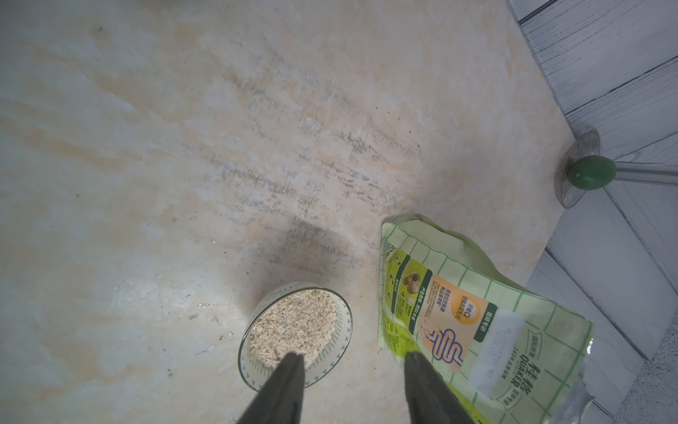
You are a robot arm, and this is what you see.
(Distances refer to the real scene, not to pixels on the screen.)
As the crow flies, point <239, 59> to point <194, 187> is 10.9 centimeters.
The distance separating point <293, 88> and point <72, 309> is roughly 25.4 centimeters.
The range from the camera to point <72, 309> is 19.2 centimeters.
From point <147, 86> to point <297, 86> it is 11.6 centimeters.
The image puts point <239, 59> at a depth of 19.8 centimeters.
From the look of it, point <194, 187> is 20.8 centimeters from the camera.
